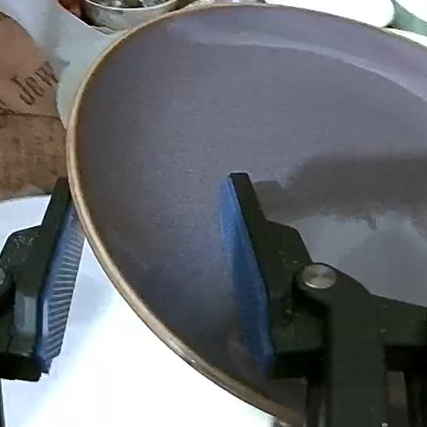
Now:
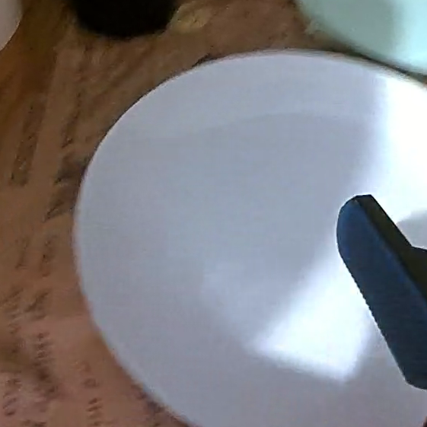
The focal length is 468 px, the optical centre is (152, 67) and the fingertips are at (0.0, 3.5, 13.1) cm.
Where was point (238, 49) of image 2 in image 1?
[4, 183]
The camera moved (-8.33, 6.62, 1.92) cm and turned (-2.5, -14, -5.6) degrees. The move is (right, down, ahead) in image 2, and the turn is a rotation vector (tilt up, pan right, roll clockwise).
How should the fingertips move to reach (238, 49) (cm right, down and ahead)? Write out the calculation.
Match in image 1: (4, 183)
Lens distortion: too large to triangulate
Estimated depth ~ 28.9 cm
Right of the camera = (x - centre x) * depth / focal length = (238 - 152) * 28.9 / 468 = 5.3 cm
Down from the camera = (y - centre y) * depth / focal length = (49 - 67) * 28.9 / 468 = -1.1 cm
From the fingertips = (right, down, depth) - fingertips = (5.3, -1.1, 28.9) - (0.0, 3.5, 13.1) = (5.3, -4.6, 15.8) cm
Between the fingers? no
